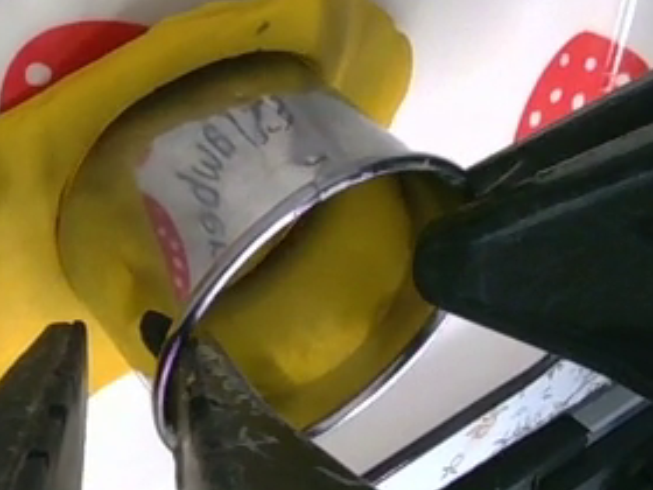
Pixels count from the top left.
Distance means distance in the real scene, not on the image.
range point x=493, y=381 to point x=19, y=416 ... 229 mm.
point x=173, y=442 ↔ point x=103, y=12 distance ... 63 mm.
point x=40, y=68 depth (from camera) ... 140 mm.
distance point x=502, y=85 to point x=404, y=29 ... 41 mm.
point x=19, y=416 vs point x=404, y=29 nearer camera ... Point x=19, y=416.
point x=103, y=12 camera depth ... 143 mm.
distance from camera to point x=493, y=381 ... 314 mm.
